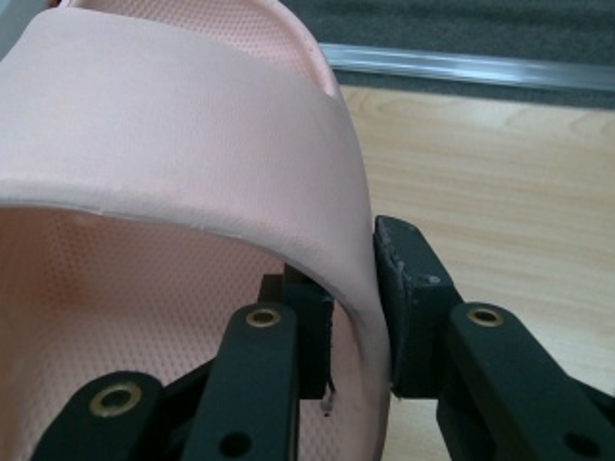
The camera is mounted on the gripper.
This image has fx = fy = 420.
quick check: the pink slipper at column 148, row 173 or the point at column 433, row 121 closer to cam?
pink slipper at column 148, row 173
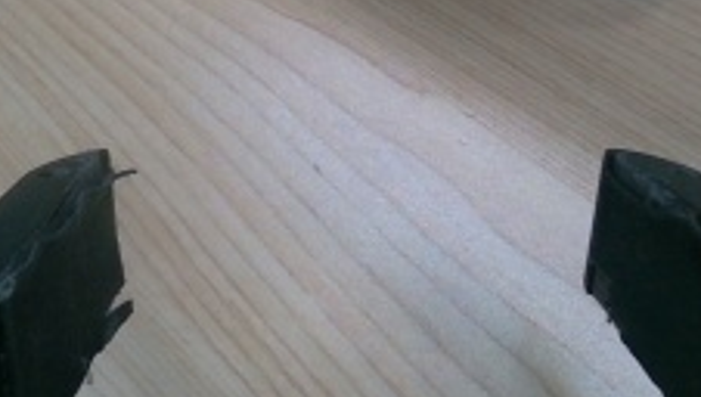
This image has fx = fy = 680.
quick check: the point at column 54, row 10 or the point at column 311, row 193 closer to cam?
point at column 311, row 193
